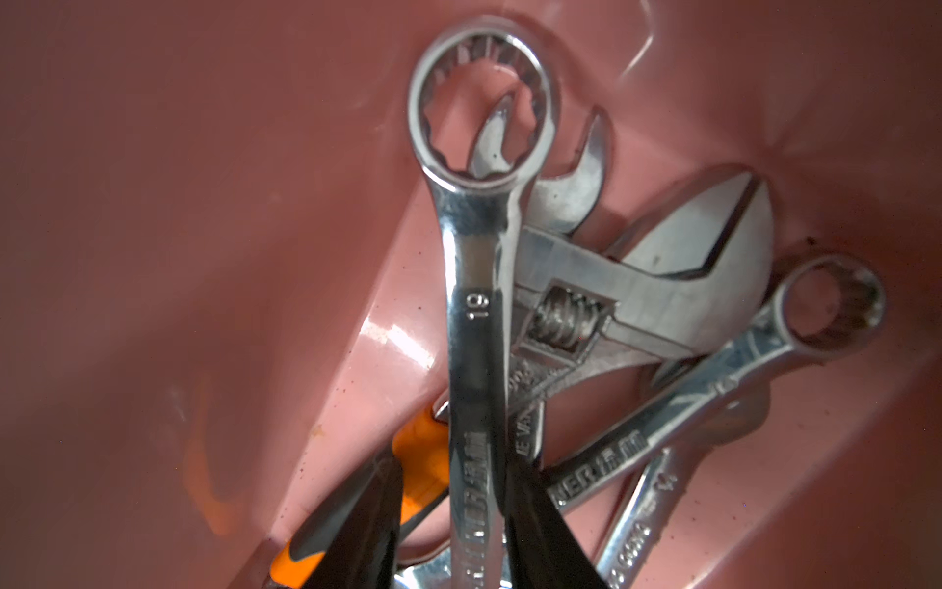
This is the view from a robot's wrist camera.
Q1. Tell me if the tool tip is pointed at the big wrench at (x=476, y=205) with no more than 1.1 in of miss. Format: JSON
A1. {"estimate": false}

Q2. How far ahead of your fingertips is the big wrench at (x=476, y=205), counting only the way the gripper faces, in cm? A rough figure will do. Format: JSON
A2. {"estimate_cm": 1}

